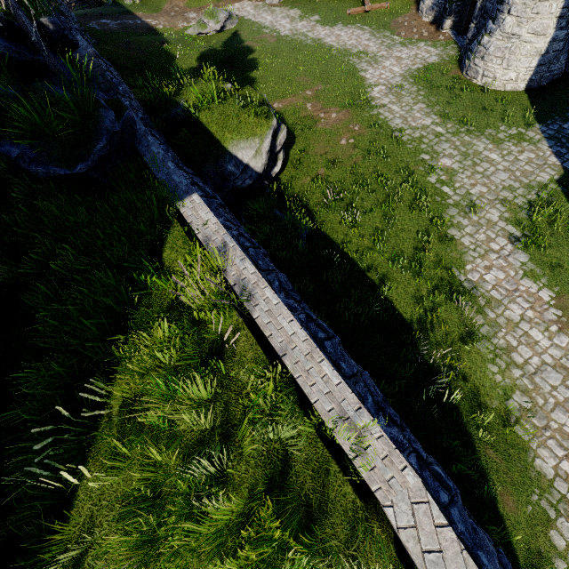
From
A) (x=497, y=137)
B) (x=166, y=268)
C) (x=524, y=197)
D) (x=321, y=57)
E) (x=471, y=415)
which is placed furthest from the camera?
(x=321, y=57)

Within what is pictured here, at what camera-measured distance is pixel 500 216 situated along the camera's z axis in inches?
408

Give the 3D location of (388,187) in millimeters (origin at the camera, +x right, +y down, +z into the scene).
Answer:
(4380, -4082, 11930)

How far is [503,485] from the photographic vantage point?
21.0 ft

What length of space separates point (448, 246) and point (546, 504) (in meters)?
7.27

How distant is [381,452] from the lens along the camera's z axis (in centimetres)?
330

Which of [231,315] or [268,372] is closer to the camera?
[268,372]

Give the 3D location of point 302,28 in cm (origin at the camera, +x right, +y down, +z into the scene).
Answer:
(136, -1907, 2116)

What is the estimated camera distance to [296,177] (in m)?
13.1

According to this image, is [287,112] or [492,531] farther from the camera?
[287,112]

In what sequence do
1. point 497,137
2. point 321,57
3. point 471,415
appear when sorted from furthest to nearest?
1. point 321,57
2. point 497,137
3. point 471,415

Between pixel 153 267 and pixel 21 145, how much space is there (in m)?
3.74

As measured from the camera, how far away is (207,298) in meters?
4.80

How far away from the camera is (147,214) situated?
6.00 metres

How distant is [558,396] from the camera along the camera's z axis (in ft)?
24.2

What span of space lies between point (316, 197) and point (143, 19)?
28.0 m

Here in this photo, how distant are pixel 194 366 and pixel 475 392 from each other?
7.57 m

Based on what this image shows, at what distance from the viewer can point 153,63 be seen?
19.0 meters

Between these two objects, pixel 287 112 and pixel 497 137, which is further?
pixel 287 112

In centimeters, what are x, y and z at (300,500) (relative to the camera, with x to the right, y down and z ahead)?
(18, 242, 320)

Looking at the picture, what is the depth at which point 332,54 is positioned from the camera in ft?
60.4

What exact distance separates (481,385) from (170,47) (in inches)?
1052

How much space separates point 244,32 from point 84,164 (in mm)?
24197
